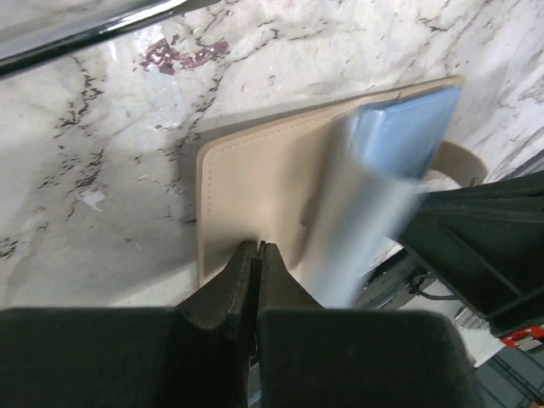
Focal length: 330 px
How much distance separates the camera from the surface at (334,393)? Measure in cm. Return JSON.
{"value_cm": 2.9}
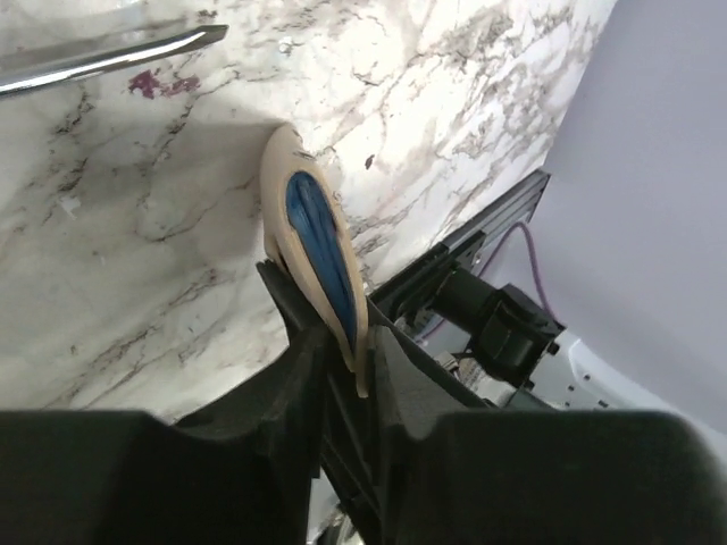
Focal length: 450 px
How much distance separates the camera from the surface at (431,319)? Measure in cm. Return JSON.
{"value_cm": 55.8}
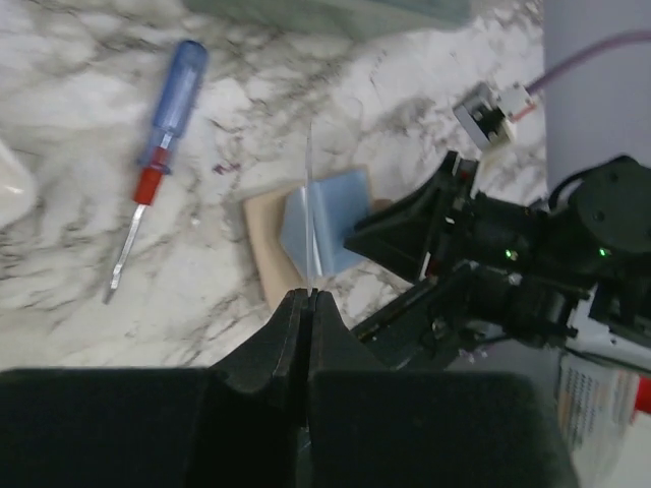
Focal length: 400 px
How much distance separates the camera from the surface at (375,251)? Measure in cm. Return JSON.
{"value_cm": 37.2}
